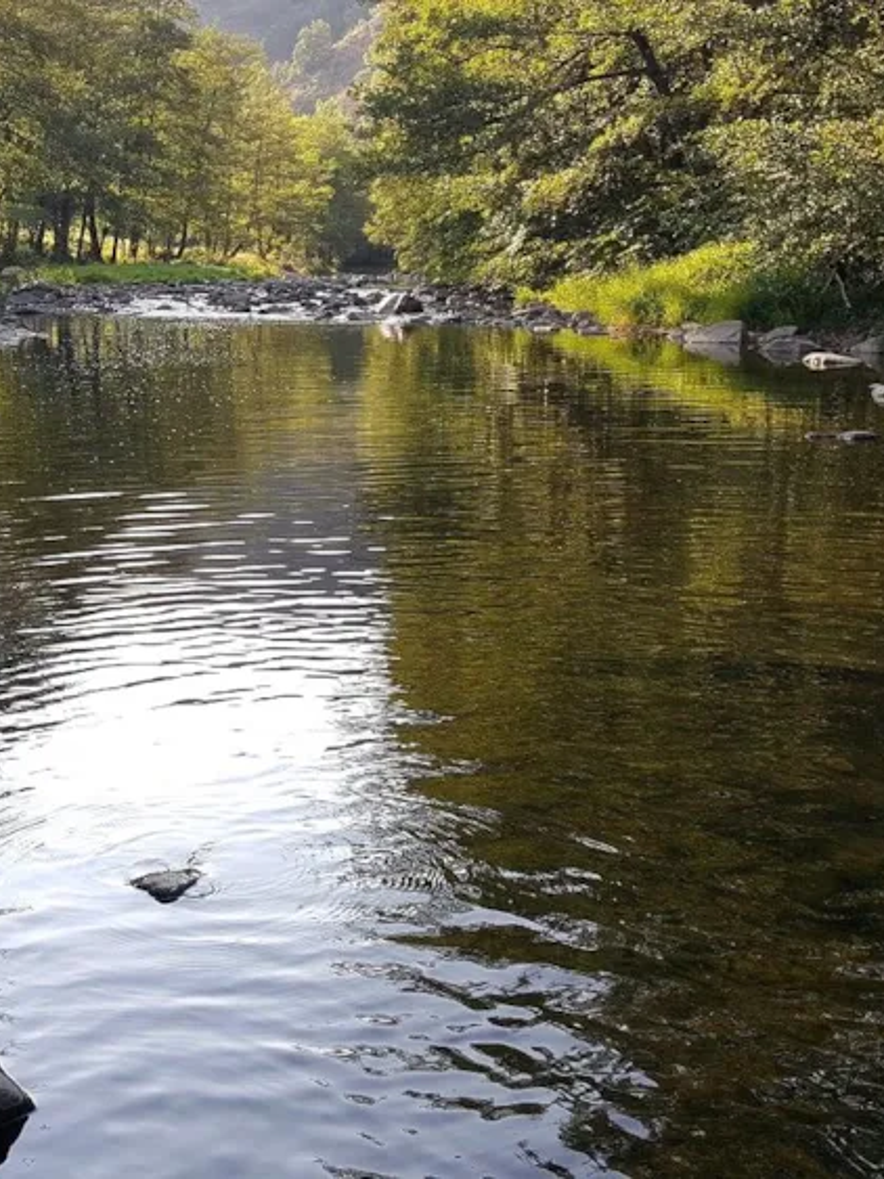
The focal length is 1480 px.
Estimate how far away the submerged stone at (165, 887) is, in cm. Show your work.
Edges: (130, 886), (202, 875)
True size ≈ 30.4 cm
Size in pixels = √((202 - 130)² + (886 - 875)²) = 73 px
Depth = focal length · true size / size in pixels = 1480 · 30.4 / 73 = 616.3 cm
